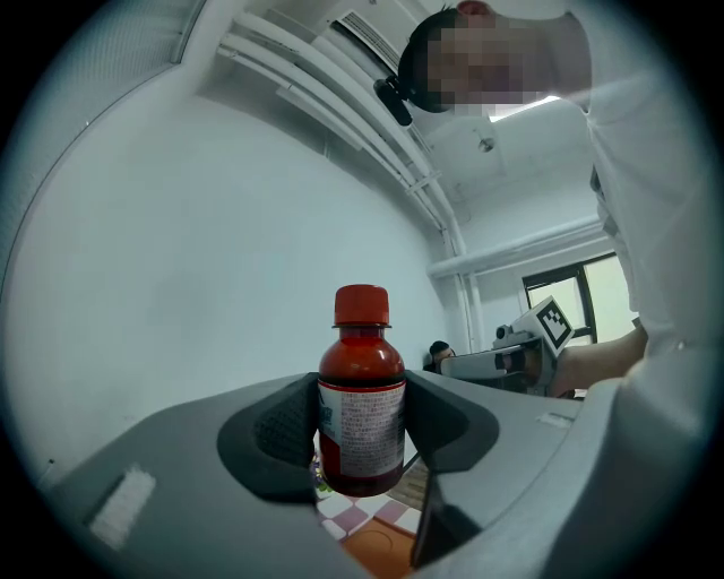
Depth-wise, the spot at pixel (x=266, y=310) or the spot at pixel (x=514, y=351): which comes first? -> the spot at pixel (x=514, y=351)
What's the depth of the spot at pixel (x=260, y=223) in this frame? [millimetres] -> 691 mm
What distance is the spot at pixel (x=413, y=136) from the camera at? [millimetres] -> 1471 mm
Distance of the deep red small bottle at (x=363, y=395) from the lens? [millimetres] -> 72 mm
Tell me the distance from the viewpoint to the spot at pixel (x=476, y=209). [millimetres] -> 2009 mm
